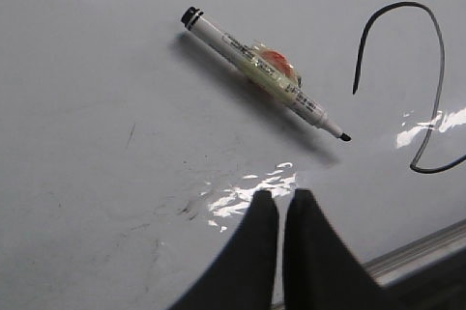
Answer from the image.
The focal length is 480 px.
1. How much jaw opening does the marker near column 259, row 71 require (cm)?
About 1.6 cm.
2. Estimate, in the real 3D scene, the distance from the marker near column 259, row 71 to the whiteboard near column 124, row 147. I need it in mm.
About 95 mm.
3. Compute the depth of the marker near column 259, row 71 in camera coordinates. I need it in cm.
About 31.0 cm.
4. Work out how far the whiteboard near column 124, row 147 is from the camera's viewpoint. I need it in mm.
About 288 mm.
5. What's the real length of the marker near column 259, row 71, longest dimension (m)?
About 0.137 m.
